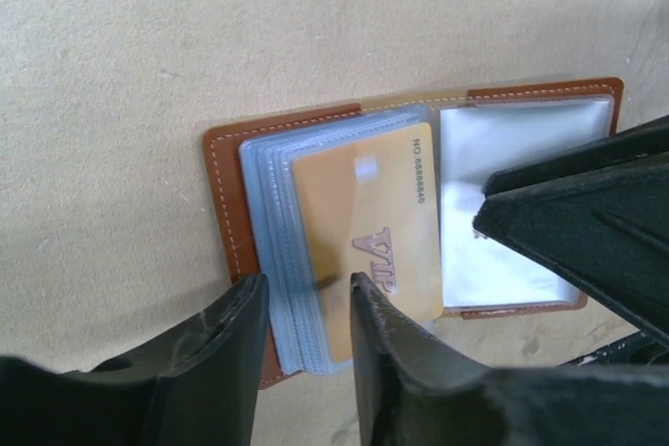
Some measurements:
Is the leather cover at 224,137 located at a straight-line distance greater than 100 mm from the gripper's fingertips? Answer yes or no.
=> no
Is the gold credit card right or left of the gripper's fingertips from this viewpoint?
=> right
